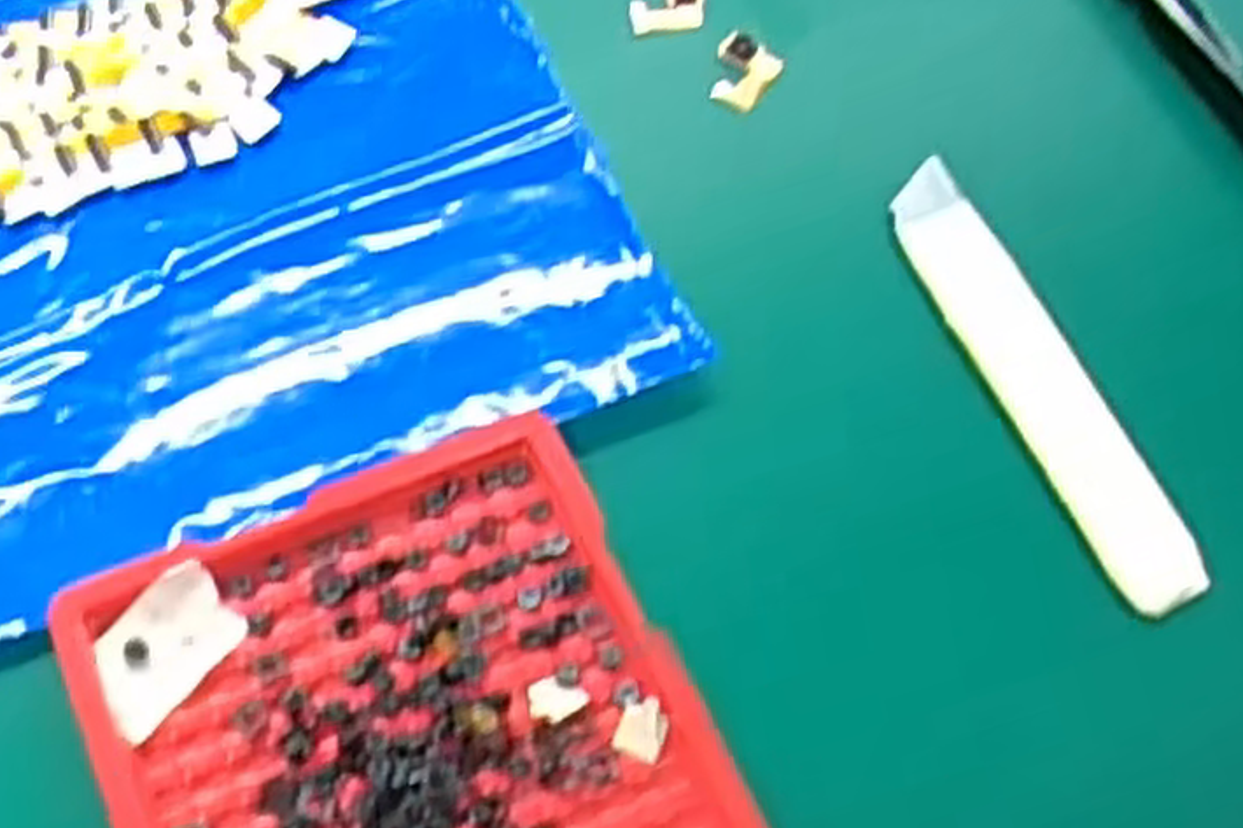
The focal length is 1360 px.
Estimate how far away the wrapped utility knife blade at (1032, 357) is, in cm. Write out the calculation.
Edges: (907, 180), (1182, 607)
True size ≈ 10.2 cm
Size in pixels = √((1182 − 907)² + (607 − 180)²) = 508 px
Depth = focal length × true size / size in pixels = 1360 × 10.2 / 508 = 27.3 cm
